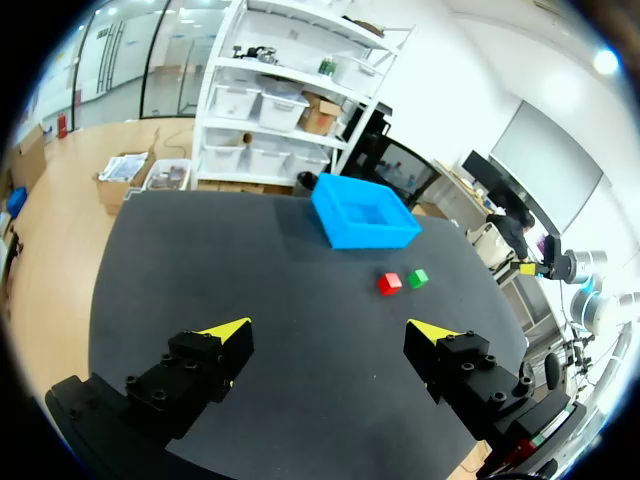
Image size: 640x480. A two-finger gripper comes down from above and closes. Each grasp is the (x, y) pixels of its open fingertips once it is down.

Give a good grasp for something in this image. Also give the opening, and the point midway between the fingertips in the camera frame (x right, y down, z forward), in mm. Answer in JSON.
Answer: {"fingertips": [[401, 274], [428, 290]], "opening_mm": 81, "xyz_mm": [193, 86, 438]}

